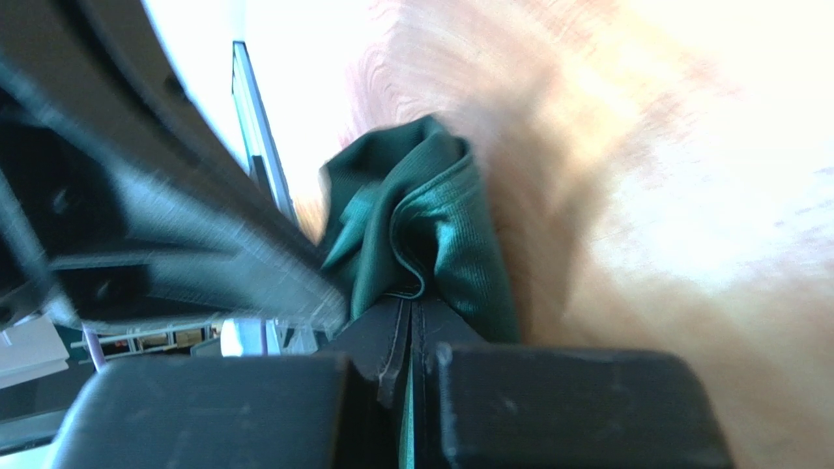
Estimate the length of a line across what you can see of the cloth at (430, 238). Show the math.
Actual size ≈ 5.0 cm
Edges: (323, 266), (491, 223)
Apparent size = √((491 − 323)² + (266 − 223)²) = 173 px
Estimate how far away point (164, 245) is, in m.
0.119
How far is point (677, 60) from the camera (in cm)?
7.8
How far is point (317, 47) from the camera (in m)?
0.265
